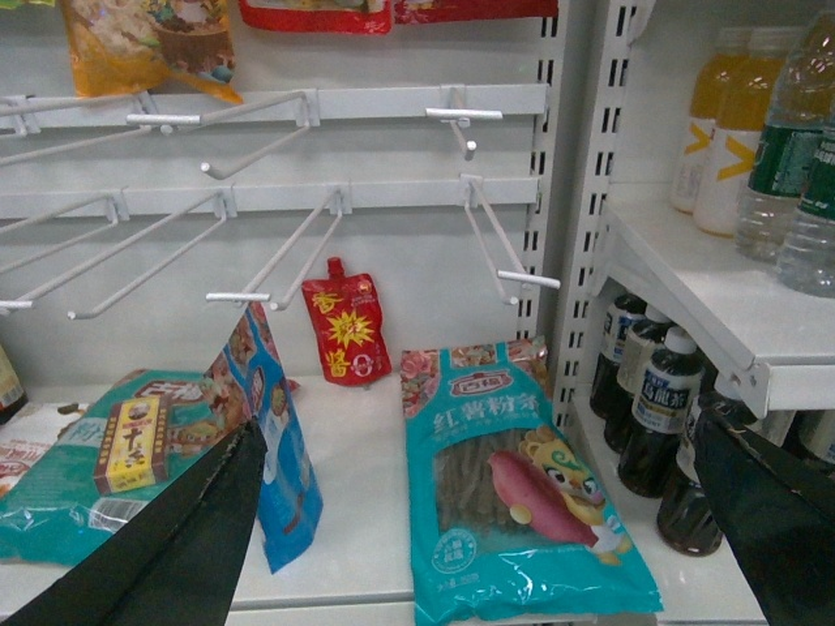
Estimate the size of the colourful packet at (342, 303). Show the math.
Actual span: about 17.5 cm
Opposite edges: (331, 259), (363, 384)
Span in pixels = sqrt((363 - 331)^2 + (384 - 259)^2) = 129 px
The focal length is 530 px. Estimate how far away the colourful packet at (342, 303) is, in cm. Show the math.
Depth = focal length * actual span / span in pixels = 530 * 17.5 / 129 = 71.9 cm
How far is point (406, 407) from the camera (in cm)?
65.9
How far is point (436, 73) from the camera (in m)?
0.56
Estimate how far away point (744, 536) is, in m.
0.09
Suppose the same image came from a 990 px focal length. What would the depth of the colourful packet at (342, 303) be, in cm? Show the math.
Depth = focal length * actual span / span in pixels = 990 * 17.5 / 129 = 134.3 cm
